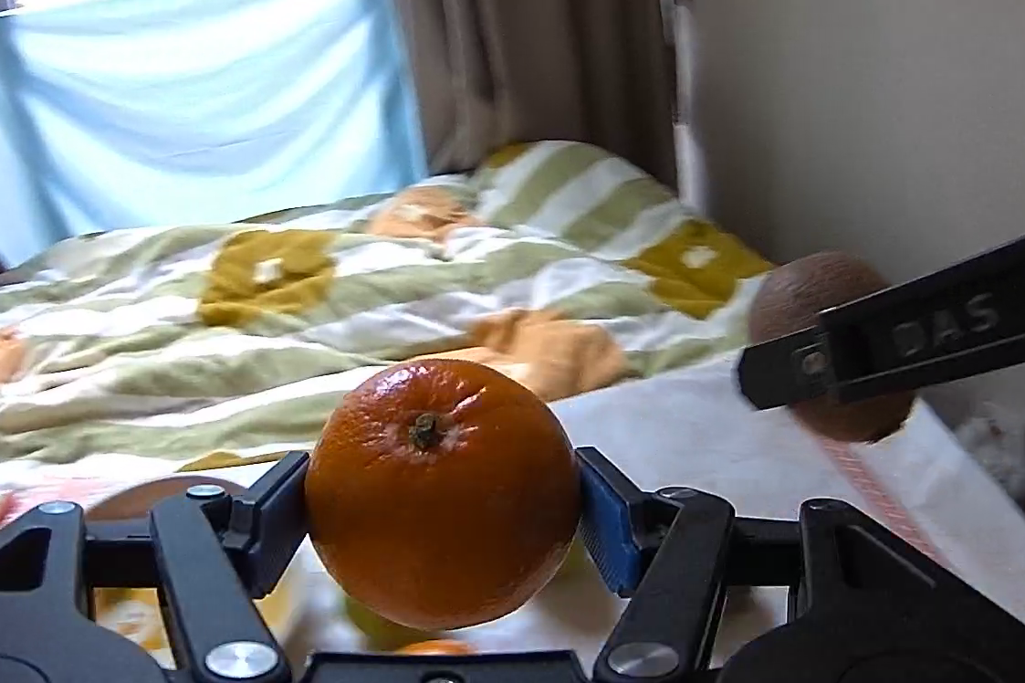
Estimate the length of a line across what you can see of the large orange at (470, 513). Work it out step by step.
True size ≈ 5.3 cm
Endpoints: (330, 420), (555, 570)
Apparent size = √((555 − 330)² + (570 − 420)²) = 270 px
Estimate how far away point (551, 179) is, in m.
1.243
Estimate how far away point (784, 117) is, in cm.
110.9
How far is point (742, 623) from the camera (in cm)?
31.7
